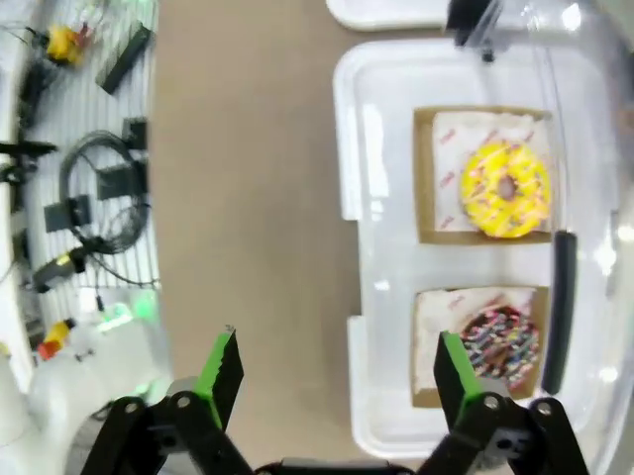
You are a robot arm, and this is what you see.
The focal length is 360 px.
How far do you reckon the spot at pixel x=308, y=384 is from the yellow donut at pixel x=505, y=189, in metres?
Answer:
Around 0.306 metres.
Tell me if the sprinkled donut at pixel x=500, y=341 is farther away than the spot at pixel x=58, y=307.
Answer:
nope
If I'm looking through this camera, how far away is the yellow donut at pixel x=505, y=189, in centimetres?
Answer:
It's 31.0 centimetres away.
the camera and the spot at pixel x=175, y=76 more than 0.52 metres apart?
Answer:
nope
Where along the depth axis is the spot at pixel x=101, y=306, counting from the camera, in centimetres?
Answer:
About 57.2 centimetres from the camera.
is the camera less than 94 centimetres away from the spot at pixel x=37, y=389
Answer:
yep
